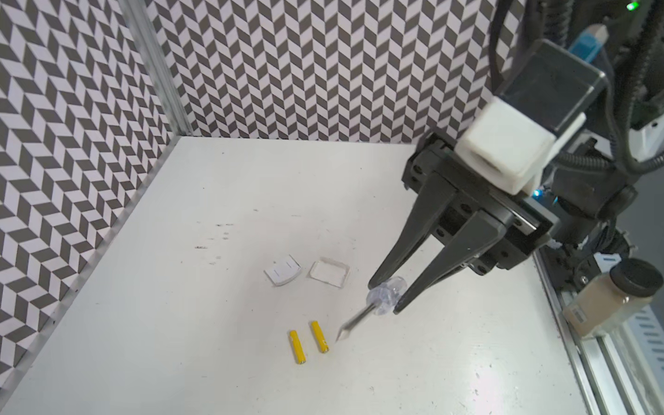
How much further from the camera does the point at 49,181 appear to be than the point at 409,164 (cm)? 21.9 cm
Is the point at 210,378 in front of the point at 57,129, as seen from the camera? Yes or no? yes
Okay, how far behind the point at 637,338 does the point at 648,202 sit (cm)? 17.6 cm
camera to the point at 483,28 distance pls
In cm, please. 64.6 cm
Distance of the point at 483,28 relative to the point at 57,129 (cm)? 73.5 cm
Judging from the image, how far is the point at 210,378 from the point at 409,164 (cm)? 33.8 cm
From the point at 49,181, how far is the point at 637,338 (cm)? 83.5 cm
